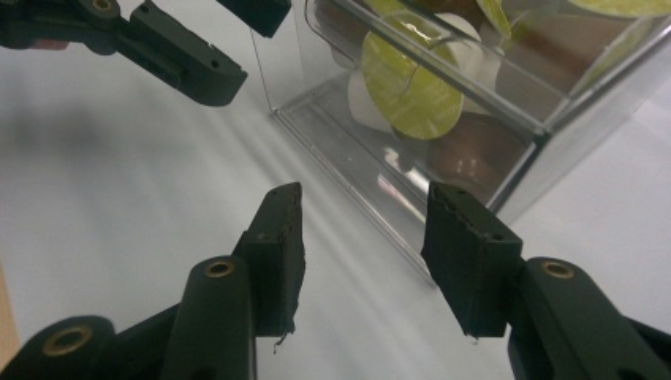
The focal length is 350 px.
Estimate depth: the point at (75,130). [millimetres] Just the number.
236
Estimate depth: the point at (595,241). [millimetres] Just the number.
180
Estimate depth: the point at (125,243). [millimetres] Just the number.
188
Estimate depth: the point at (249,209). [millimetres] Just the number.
197
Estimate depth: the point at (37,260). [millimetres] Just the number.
184
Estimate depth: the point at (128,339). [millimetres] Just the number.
61
